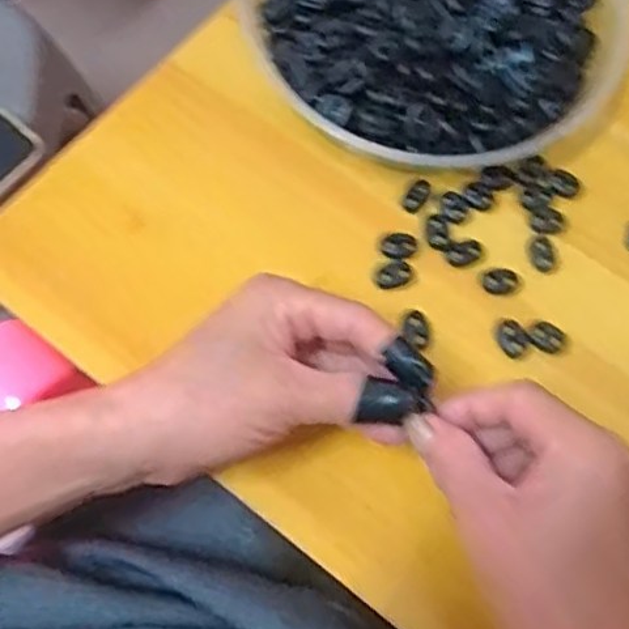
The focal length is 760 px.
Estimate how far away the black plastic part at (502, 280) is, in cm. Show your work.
Opposite edges: (480, 282), (519, 282)
Real size ≈ 2.2 cm
Apparent size = 519 − 480 = 39 px
Depth = focal length × real size / apparent size = 760 × 2.2 / 39 = 42.9 cm
